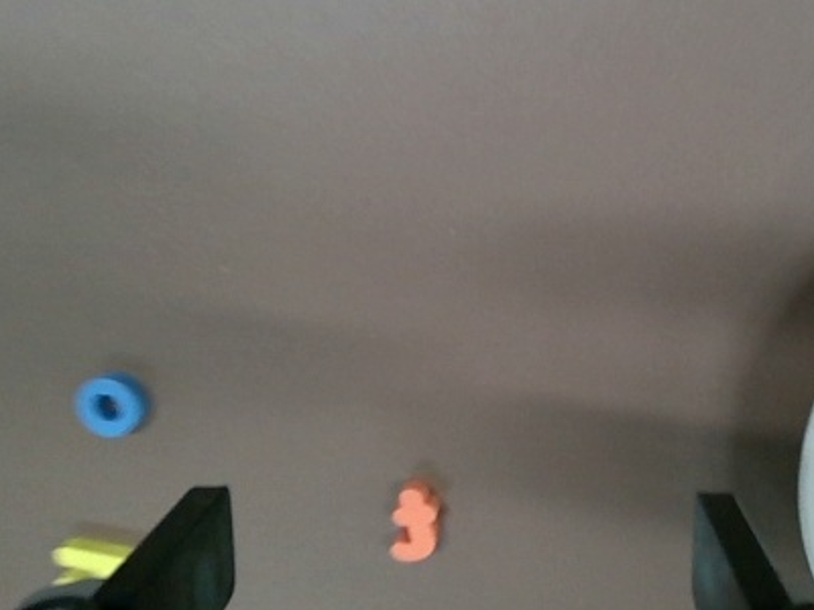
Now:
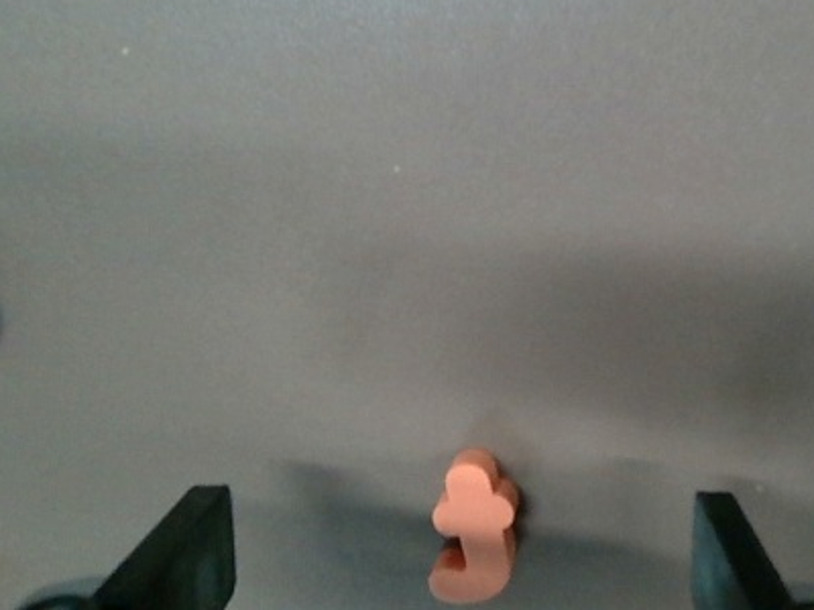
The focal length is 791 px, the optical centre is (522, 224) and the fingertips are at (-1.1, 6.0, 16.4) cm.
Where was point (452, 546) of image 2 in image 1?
[403, 531]
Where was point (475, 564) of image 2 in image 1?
[416, 540]
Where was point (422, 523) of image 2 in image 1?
[388, 518]
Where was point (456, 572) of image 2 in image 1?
[406, 545]
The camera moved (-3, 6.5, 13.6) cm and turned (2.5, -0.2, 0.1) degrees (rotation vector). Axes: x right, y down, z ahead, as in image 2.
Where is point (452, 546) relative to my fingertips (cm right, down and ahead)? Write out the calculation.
Match in image 1: (403, 531)
Lens distortion: small
Without the rotation = (403, 531) rotated by (-2.5, 0.2, -0.1) degrees = (404, 571)
Disparity in x = 404 - 452 = -48 px
Pixels from centre = 404 - 522 = -118 px
Depth = (focal length * move right - pixels from centre * move ahead) / disparity = (791 * (-3) - (-118) * 13.6) / (-48) = (-2373 - (-1604.8)) / (-48) = -768.2 / (-48) = 16.0 cm
Right of the camera = (x - centre x) * depth / focal length = (452 - 522) * 16.0 / 791 = -1.4 cm
Down from the camera = (y - centre y) * depth / focal length = (546 - 224) * 16.0 / 791 = 6.5 cm
Offset = (right, down, depth) - fingertips = (-1.4, 6.5, 16.0) - (-1.1, 6.0, 16.4) = (-0.3, 0.5, -0.4) cm
Would closing now pinch that exact spot? yes
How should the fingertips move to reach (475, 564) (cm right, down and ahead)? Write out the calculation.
Match in image 1: (416, 540)
Lens distortion: small
Without the rotation = (416, 540) rotated by (-2.5, 0.2, -0.1) degrees = (417, 581)
Disparity in x = 417 - 475 = -58 px
Pixels from centre = 417 - 522 = -105 px
Depth = (focal length * move right - pixels from centre * move ahead) / disparity = (791 * (-3) - (-105) * 13.6) / (-58) = (-2373 - (-1428)) / (-58) = -945 / (-58) = 16.3 cm
Right of the camera = (x - centre x) * depth / focal length = (475 - 522) * 16.3 / 791 = -1.0 cm
Down from the camera = (y - centre y) * depth / focal length = (564 - 224) * 16.3 / 791 = 7.0 cm
Offset = (right, down, depth) - fingertips = (-1.0, 7.0, 16.3) - (-1.1, 6.0, 16.4) = (0.1, 1.0, -0.1) cm
Would closing now pinch that exact spot? maybe
